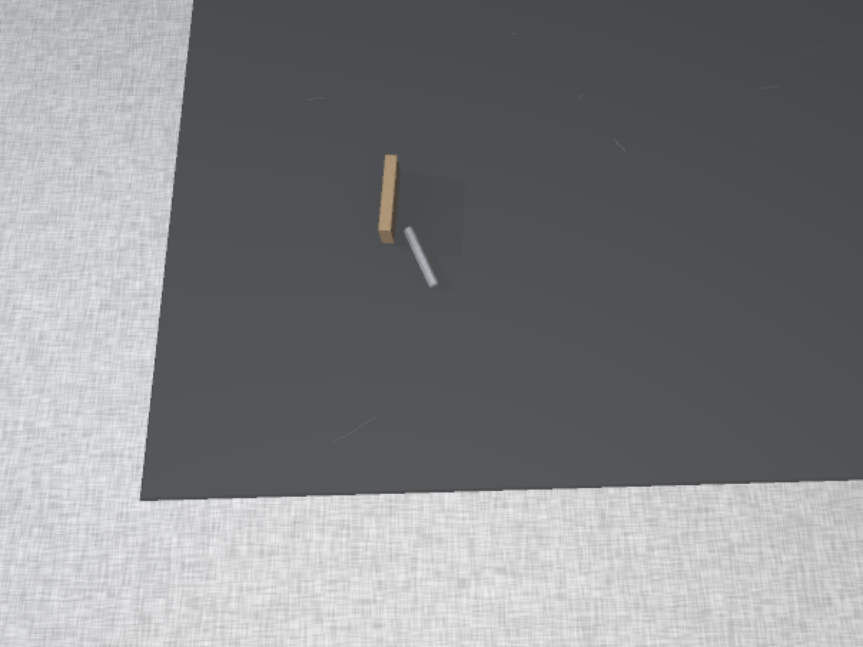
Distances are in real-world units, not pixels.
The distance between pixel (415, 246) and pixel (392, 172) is 6 cm.
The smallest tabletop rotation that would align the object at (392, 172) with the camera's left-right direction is 86°.
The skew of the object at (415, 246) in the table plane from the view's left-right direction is 66°.
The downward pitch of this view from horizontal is 75°.
